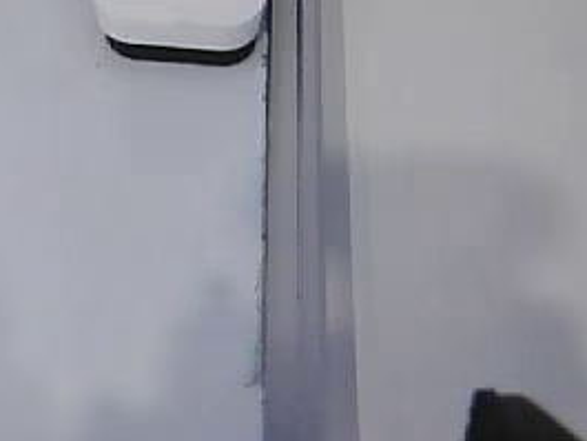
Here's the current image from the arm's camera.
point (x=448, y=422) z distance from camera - 319 mm
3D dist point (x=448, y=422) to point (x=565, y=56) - 160 mm
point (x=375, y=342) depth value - 332 mm
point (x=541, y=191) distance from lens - 373 mm
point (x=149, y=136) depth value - 367 mm
